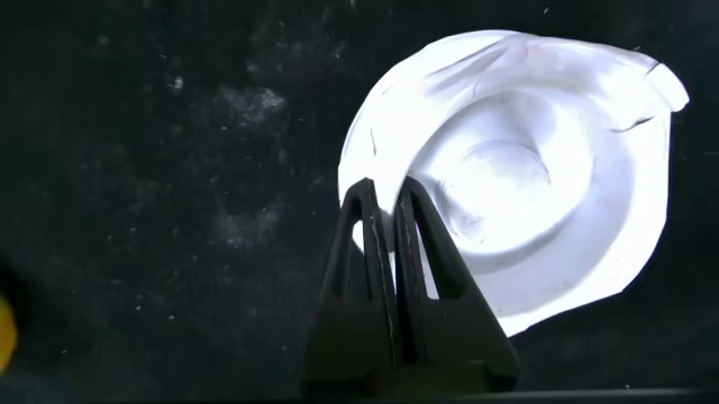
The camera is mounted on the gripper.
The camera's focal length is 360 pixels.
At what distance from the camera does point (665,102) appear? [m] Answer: Roughly 0.107 m.
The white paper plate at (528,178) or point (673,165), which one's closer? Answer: That's the white paper plate at (528,178).
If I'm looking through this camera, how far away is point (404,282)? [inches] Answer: The depth is 3.1 in.
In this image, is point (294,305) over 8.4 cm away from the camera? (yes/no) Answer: Yes
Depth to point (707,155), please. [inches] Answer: The depth is 5.7 in.
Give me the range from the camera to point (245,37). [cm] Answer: It's 12.5 cm away.
